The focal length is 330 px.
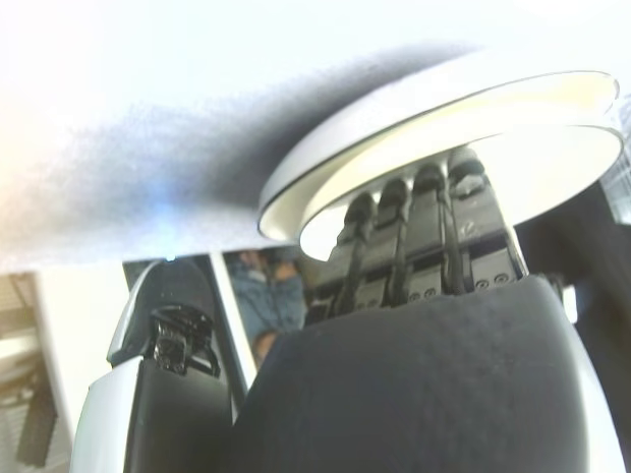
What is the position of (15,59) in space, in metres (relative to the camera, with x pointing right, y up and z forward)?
(-0.070, 0.042, 0.084)

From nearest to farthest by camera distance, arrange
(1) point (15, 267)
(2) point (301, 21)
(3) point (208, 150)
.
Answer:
(2) point (301, 21)
(3) point (208, 150)
(1) point (15, 267)

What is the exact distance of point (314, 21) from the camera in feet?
0.320

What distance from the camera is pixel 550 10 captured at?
0.117 meters

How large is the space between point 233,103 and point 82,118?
0.150 feet

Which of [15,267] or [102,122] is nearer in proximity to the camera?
[102,122]

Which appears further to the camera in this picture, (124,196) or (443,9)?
(124,196)

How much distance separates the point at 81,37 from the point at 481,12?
11.6 centimetres

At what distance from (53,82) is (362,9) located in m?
0.086

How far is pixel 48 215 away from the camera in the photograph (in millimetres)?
160

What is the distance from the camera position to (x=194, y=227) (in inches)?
9.30

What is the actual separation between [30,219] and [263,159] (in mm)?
107

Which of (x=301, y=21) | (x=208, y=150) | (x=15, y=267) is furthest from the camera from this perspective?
(x=15, y=267)

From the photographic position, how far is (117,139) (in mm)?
124

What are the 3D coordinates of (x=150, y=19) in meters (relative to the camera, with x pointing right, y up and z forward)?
(-0.039, 0.052, 0.084)

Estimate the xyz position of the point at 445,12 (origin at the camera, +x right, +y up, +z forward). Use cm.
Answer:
(4.1, 7.1, 10.6)

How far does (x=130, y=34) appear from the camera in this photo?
0.087 m

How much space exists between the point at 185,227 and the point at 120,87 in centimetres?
13.8

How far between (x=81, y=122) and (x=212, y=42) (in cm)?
5.0

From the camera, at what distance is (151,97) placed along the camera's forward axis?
0.109 m

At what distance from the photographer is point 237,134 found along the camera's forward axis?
141 mm

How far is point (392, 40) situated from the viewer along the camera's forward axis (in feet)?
0.367

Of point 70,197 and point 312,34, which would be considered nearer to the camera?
point 312,34
